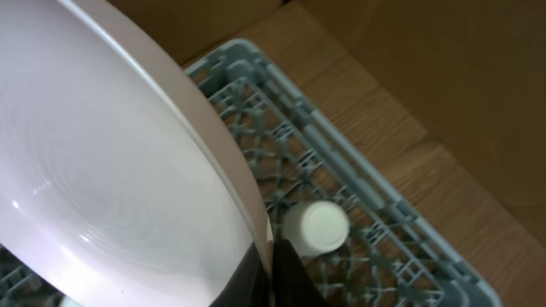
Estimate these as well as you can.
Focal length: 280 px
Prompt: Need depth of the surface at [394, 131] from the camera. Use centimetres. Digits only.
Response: 48.4

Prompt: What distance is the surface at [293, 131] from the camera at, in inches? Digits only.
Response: 17.9

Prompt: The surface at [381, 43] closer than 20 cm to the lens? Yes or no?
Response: no

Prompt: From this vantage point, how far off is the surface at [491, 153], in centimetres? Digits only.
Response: 41.1

